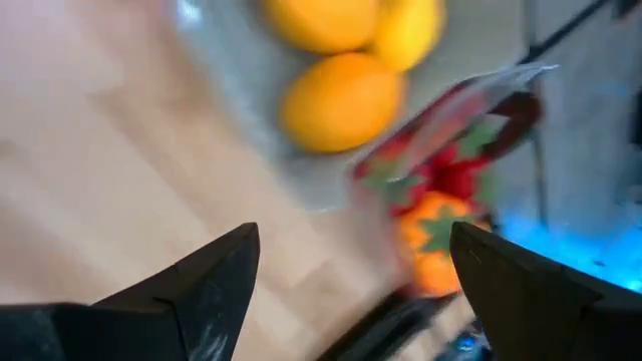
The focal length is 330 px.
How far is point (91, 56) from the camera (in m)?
0.176
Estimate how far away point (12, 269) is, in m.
0.192
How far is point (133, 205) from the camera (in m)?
0.213
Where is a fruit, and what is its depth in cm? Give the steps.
Location: (342, 103)
Opposite edges: (296, 143), (383, 66)
Size in pixels = sqrt((383 - 296)^2 + (143 - 66)^2) = 116 px
Physical size: about 7.8 cm
Distance from the camera = focal length * physical size / size in pixels = 330 * 7.8 / 116 = 22.2 cm
